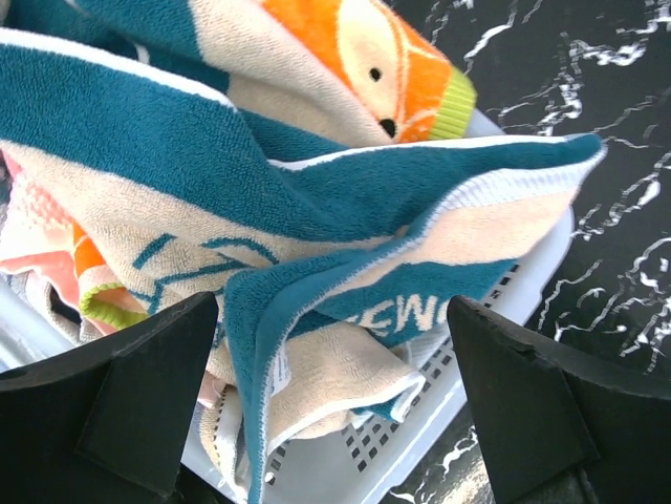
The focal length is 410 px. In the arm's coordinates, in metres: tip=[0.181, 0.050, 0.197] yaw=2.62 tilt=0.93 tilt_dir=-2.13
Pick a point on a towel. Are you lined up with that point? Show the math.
Towel: at (310, 67)
Spot straight below the gripper: (327, 300)
Error right in the picture ~ -0.010 m
Error up in the picture ~ 0.120 m
Picture right, in the arm's axes = (cos(yaw), sin(yaw)) = (cos(2.62), sin(2.62)) = (-0.867, 0.498)
Picture up, in the arm's axes = (-sin(yaw), cos(yaw)) = (-0.498, -0.867)
Move = error right * picture right + error up * picture up = -0.010 * (-0.867, 0.498) + 0.120 * (-0.498, -0.867) = (-0.051, -0.109) m
New position = tip + move = (0.181, 0.050) + (-0.051, -0.109) = (0.130, -0.059) m
Length of the move = sqrt((-0.051)**2 + (-0.109)**2) = 0.120 m
Lined up (within 0.02 m)? 0.120 >= 0.02, so no
